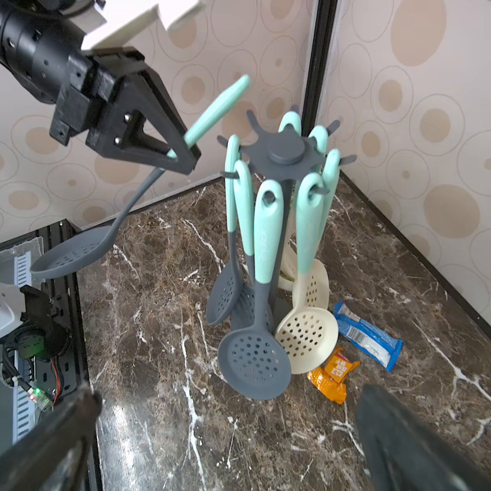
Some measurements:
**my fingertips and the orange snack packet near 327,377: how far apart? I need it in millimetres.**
447 millimetres

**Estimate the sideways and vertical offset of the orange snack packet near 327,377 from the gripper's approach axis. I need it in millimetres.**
167 millimetres right, 317 millimetres down

